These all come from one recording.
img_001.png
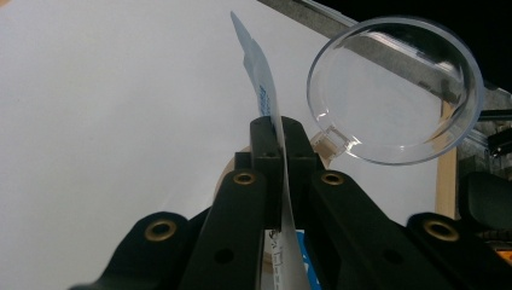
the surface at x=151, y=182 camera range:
23 cm.
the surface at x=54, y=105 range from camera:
23 cm.
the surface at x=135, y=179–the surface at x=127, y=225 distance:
4 cm.
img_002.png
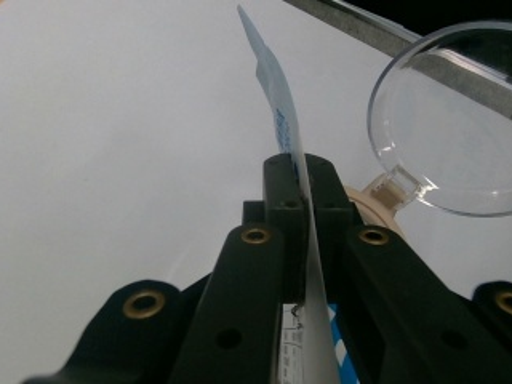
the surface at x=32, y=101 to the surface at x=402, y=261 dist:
29 cm.
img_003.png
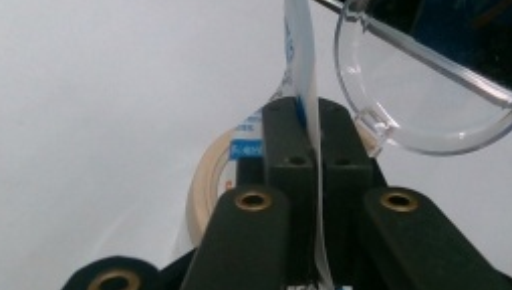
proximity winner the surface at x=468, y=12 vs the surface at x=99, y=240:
The surface at x=468, y=12.
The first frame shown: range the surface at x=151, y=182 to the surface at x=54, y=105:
11 cm.
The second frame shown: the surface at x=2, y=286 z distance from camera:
21 cm.
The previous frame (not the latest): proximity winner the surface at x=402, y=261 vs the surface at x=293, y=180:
The surface at x=402, y=261.
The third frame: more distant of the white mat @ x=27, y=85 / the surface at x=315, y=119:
The white mat @ x=27, y=85.
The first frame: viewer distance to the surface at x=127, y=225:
21 cm.
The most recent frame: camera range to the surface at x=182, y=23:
35 cm.
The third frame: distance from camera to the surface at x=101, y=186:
26 cm.
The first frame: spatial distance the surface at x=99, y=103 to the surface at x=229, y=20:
18 cm.
